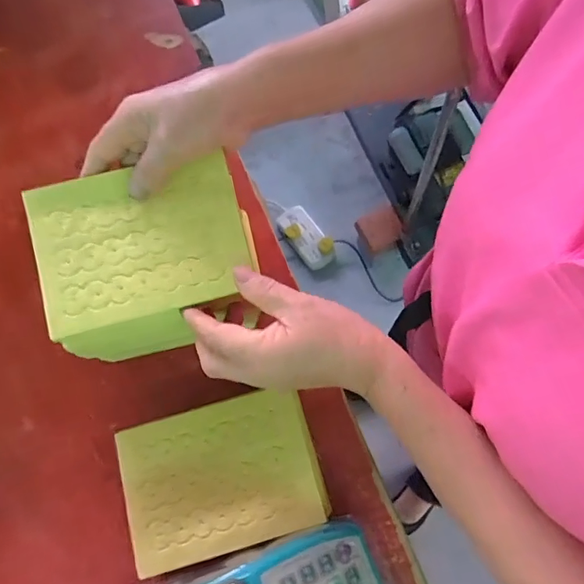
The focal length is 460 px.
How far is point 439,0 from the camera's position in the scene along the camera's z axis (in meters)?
0.350

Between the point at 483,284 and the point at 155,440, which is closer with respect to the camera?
the point at 483,284

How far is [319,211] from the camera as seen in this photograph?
1.399 metres

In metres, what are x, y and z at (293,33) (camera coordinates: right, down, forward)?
(0.008, -1.024, 1.821)

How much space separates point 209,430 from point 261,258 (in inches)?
6.97

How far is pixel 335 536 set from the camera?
360 millimetres

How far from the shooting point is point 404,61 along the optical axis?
14.26 inches

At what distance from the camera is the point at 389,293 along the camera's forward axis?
1.359 meters

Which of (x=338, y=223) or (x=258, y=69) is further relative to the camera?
(x=338, y=223)

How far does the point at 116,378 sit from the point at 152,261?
0.503 ft

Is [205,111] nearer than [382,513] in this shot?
Yes

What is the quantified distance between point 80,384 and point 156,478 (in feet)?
0.411

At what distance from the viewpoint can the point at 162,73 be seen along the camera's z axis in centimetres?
54.0

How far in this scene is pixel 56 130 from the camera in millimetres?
508

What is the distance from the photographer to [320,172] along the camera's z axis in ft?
4.680

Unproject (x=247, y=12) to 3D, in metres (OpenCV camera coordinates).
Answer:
(-0.164, -1.017, 1.677)

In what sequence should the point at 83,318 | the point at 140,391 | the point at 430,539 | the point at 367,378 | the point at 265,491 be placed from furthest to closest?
the point at 430,539 > the point at 140,391 > the point at 265,491 > the point at 83,318 > the point at 367,378

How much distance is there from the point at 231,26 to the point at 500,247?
1741mm

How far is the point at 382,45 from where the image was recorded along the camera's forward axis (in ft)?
1.162

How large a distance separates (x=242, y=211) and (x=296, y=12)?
160.8 cm

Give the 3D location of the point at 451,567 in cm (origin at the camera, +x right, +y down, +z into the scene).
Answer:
(43.8, 75.7, 126.2)

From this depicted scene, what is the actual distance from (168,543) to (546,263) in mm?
350

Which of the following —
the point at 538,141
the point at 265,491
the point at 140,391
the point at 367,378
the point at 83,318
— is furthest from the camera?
the point at 140,391
